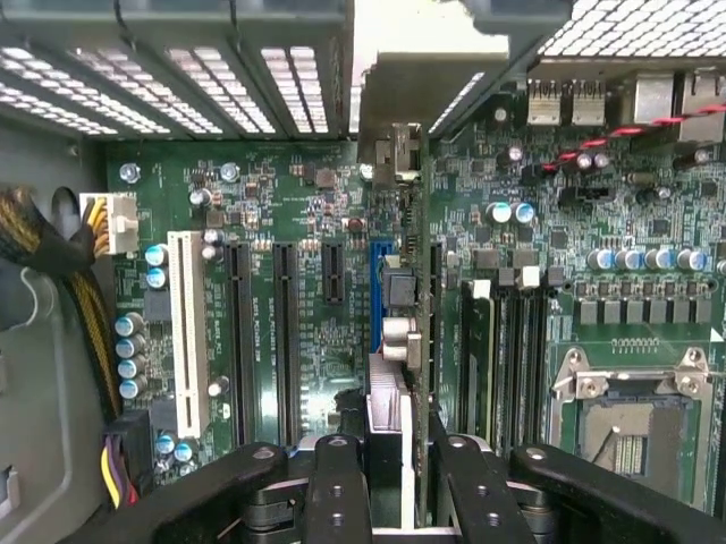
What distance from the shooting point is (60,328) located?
0.168 meters

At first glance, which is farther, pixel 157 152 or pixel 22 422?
pixel 157 152

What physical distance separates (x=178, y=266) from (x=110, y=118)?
0.193ft

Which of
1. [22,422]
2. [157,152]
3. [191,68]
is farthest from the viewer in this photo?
[157,152]

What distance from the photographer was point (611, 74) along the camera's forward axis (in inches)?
6.43

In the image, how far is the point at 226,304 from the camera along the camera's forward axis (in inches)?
7.58

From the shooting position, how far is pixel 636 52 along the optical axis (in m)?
0.147

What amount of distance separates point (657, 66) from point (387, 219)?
112 millimetres

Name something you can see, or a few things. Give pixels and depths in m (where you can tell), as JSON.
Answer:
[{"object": "gpu", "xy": [399, 285]}, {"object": "bare CPU socket", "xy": [624, 421], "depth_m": 0.203}]

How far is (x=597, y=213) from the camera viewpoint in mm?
195

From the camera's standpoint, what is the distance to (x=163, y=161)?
0.187 m

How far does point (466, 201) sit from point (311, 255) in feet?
0.233

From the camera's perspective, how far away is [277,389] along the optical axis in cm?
19.8

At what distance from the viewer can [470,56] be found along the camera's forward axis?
8.3 centimetres

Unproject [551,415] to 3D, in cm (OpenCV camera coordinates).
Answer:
(8.7, 6.3, 20.3)

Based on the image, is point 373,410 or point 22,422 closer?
point 373,410

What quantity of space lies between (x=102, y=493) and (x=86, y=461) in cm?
1.9

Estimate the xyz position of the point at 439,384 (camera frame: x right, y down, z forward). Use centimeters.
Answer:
(3.5, 4.8, 19.9)
